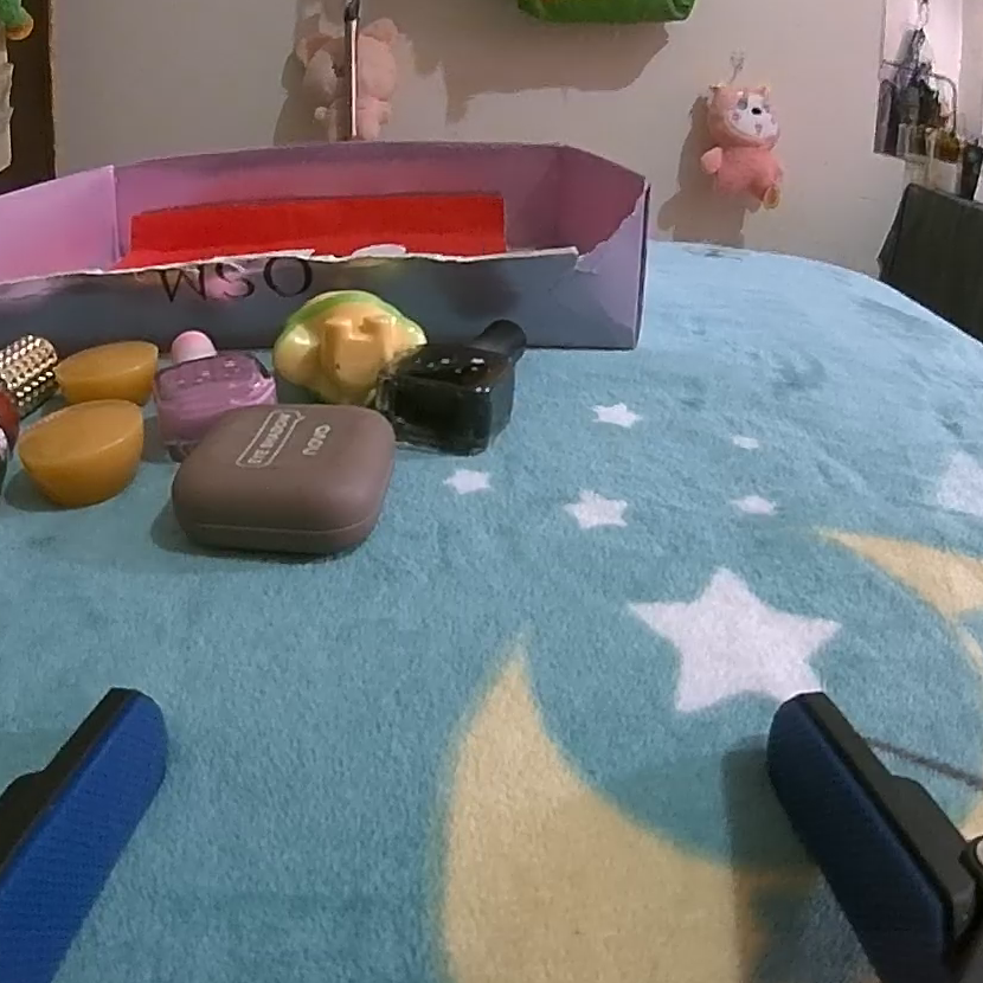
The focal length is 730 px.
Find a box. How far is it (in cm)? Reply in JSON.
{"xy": [27, 250], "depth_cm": 33.4}
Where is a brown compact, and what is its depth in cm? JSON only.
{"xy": [290, 475], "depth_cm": 15.4}
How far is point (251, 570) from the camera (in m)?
0.15
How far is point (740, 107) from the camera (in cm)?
115.3
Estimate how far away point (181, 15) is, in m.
1.14
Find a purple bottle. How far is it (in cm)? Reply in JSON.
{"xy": [199, 390], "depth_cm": 19.5}
